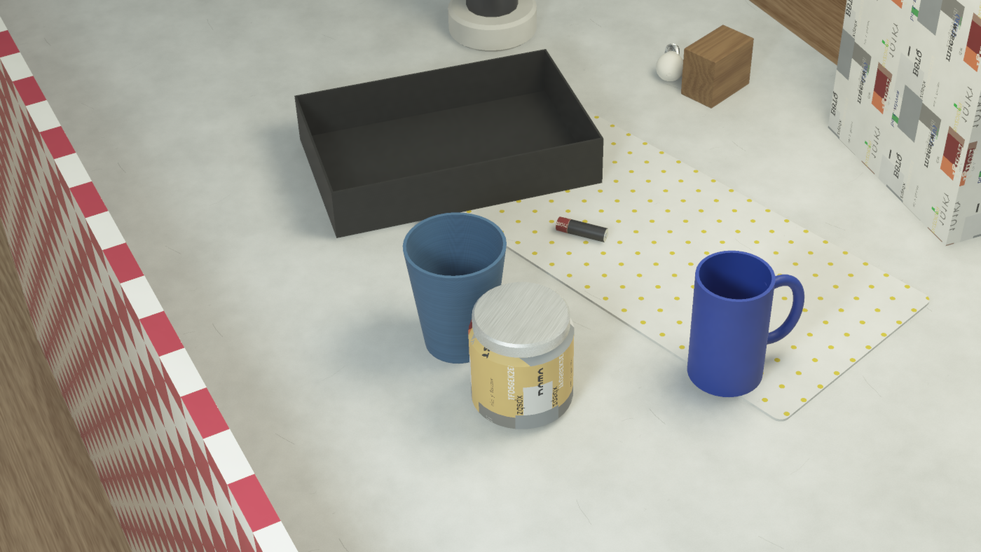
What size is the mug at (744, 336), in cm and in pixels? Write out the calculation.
Physical size ≈ 12.3 cm
Endpoints: (740, 395), (752, 254)
Size in the image = √((752 − 740)² + (395 − 254)²) = 142 px
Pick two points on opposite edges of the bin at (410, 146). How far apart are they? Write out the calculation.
Physical size ≈ 28.9 cm
Endpoints: (310, 168), (585, 110)
Size in the image = √((585 − 310)² + (168 − 110)²) = 281 px
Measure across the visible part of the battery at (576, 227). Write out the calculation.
Physical size ≈ 5.3 cm
Endpoints: (556, 222), (608, 235)
Size in the image = √((608 − 556)² + (235 − 222)²) = 54 px
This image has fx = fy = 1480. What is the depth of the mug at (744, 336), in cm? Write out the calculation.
Distance = focal length × physical size / size in the image = 1480 × 12.3 / 142 = 128.2 cm
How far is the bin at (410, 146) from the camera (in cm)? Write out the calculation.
Distance = focal length × physical size / size in the image = 1480 × 28.9 / 281 = 152.2 cm
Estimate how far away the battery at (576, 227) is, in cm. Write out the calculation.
Distance = focal length × physical size / size in the image = 1480 × 5.3 / 54 = 145.3 cm
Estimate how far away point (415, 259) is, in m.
1.302
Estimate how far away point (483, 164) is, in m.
1.456
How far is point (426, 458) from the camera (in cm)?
123.6
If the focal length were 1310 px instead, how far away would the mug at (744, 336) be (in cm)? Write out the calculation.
Distance = focal length × physical size / size in the image = 1310 × 12.3 / 142 = 113.5 cm
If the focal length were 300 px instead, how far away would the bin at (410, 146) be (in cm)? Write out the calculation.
Distance = focal length × physical size / size in the image = 300 × 28.9 / 281 = 30.9 cm
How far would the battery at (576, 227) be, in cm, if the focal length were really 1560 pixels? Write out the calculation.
Distance = focal length × physical size / size in the image = 1560 × 5.3 / 54 = 153.1 cm
